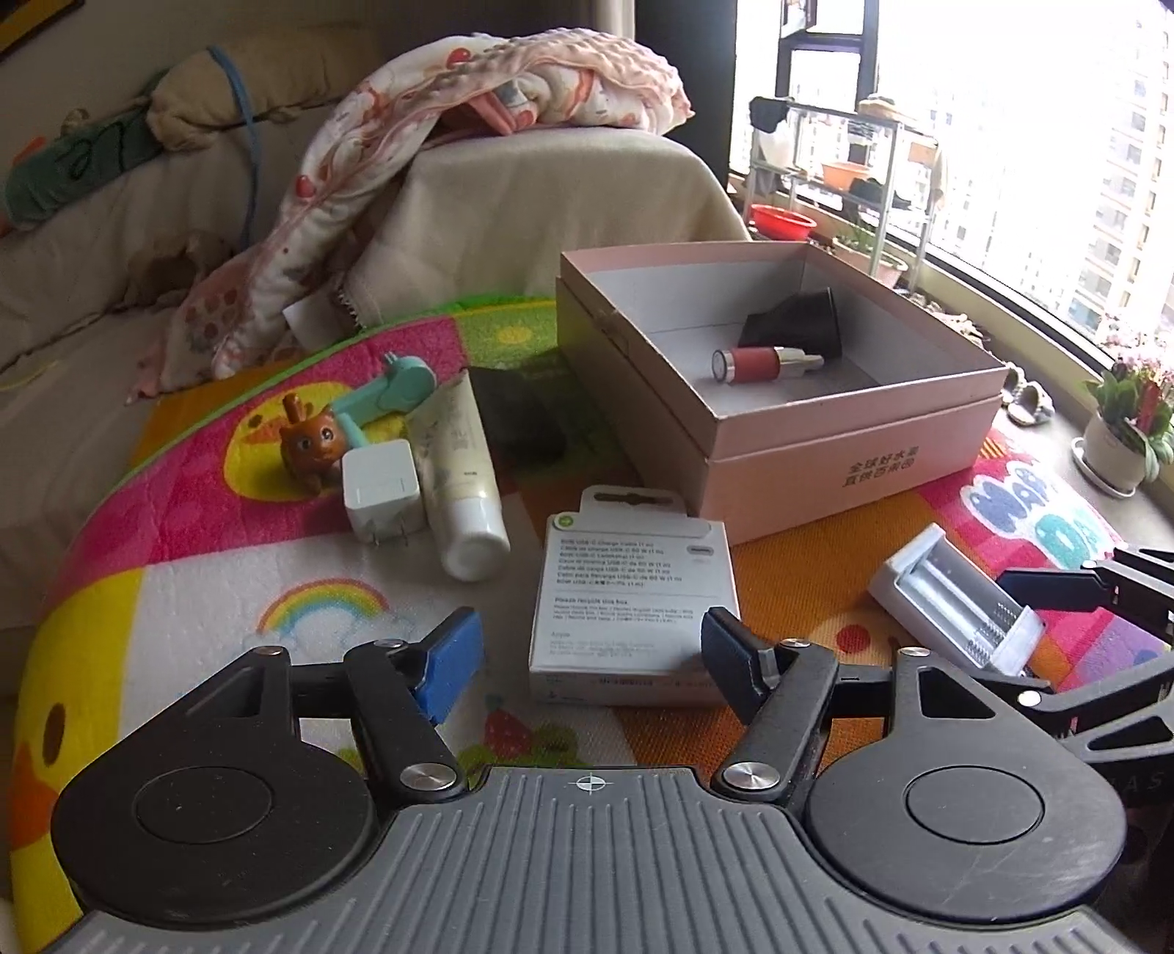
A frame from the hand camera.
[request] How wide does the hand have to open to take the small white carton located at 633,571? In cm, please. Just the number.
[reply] 6.6
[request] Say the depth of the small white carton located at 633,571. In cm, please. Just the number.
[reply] 18.7
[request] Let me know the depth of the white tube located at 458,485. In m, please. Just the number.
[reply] 0.218
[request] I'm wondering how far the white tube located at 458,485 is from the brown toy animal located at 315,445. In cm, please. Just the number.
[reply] 7.9
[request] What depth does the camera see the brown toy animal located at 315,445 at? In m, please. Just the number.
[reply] 0.234
